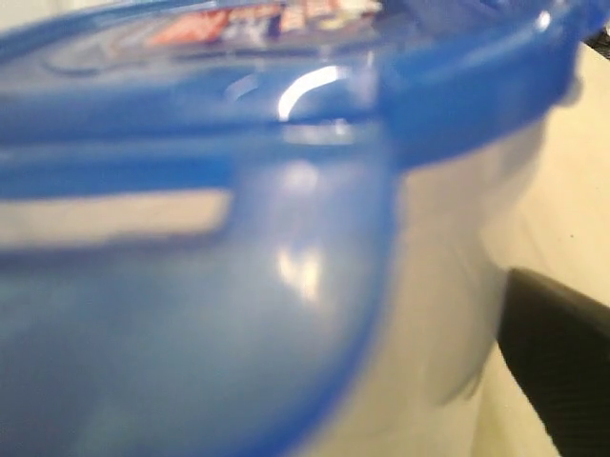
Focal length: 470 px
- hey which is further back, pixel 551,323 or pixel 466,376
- Pixel 466,376.
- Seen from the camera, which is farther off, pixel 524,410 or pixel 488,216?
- Pixel 488,216.
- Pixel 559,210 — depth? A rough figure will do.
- Around 32 cm.
